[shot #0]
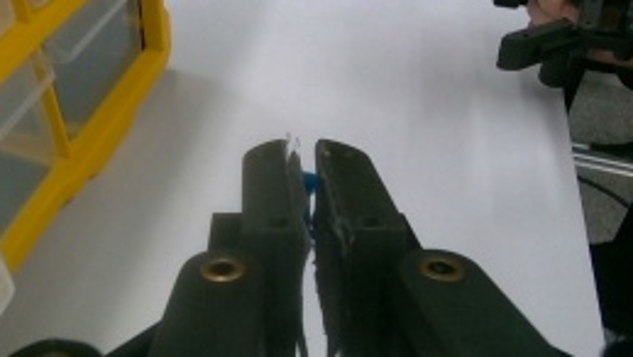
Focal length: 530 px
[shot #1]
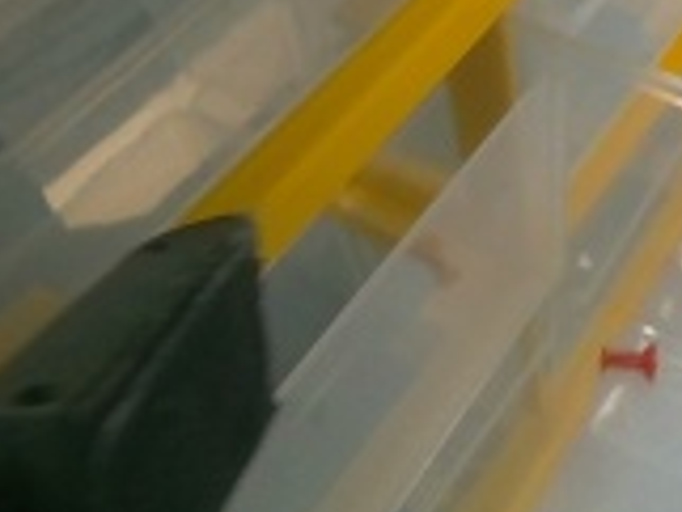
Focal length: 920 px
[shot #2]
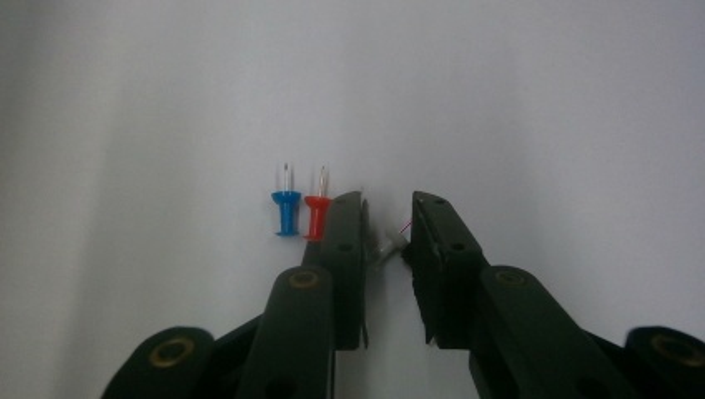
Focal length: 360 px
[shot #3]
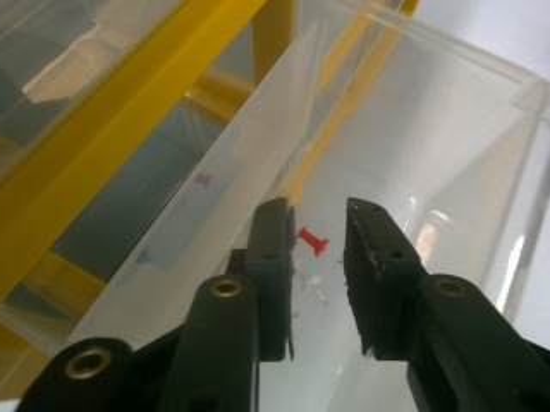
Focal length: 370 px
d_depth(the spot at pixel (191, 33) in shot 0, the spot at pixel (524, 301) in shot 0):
0.13 m.
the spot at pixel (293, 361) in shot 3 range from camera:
0.25 m.
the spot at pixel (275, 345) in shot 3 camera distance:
0.08 m.
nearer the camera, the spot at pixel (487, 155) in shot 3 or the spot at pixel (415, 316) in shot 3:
The spot at pixel (415, 316) in shot 3.
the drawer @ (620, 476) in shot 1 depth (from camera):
0.31 m.
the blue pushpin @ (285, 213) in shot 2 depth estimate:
0.11 m.
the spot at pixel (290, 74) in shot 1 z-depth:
0.14 m.
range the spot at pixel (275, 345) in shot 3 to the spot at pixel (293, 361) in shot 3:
0.19 m.
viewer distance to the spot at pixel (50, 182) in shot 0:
0.29 m.
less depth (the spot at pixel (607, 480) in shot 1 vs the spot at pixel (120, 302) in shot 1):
The spot at pixel (120, 302) in shot 1.
